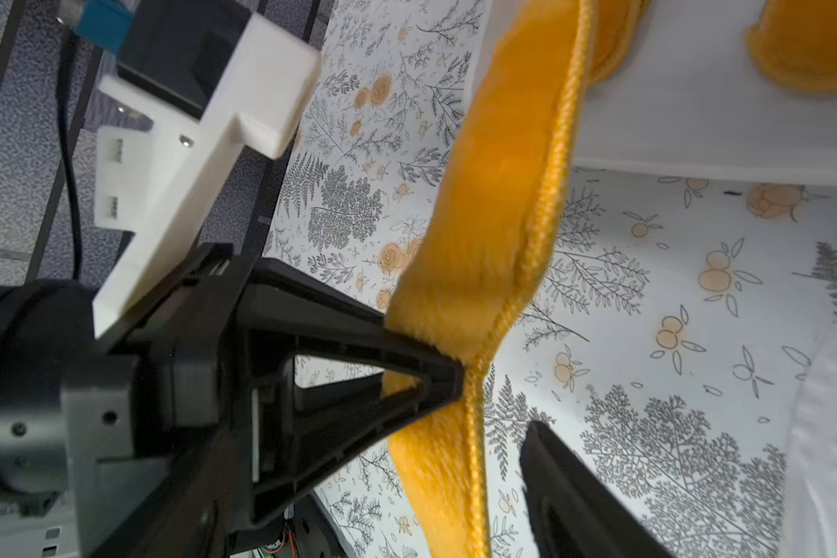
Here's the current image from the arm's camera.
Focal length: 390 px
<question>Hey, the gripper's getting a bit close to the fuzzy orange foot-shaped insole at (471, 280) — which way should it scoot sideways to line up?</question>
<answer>right</answer>
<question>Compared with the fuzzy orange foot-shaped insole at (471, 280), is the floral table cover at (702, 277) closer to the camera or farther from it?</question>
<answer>farther</answer>
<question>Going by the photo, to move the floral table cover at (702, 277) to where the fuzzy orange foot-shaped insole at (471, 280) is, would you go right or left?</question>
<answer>left</answer>
